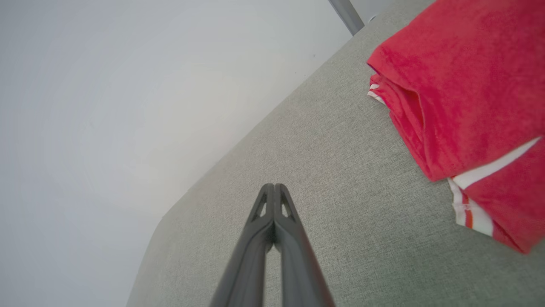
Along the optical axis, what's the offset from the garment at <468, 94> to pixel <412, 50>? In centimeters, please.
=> 3.4 centimeters more distance.
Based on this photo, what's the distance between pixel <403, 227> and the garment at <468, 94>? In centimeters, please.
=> Just about 10.2 centimeters.
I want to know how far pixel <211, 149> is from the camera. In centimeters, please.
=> About 72.7 centimeters from the camera.
